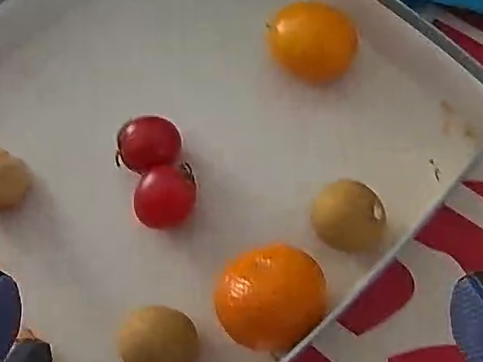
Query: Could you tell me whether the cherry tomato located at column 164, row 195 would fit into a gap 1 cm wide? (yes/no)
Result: No
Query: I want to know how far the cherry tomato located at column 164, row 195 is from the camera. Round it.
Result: It's roughly 7 in from the lens.
